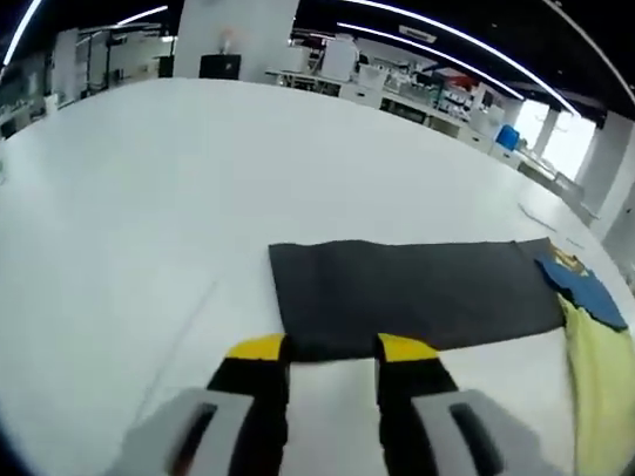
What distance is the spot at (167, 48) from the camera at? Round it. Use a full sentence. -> The spot at (167, 48) sits 187 cm from the camera.
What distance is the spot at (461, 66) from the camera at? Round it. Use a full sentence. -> The spot at (461, 66) sits 451 cm from the camera.
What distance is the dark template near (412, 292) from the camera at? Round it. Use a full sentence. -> The dark template near (412, 292) sits 17 cm from the camera.
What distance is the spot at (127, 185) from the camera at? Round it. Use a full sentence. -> The spot at (127, 185) sits 20 cm from the camera.
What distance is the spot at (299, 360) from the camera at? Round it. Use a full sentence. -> The spot at (299, 360) sits 12 cm from the camera.
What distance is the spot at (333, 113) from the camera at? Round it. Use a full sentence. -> The spot at (333, 113) sits 62 cm from the camera.
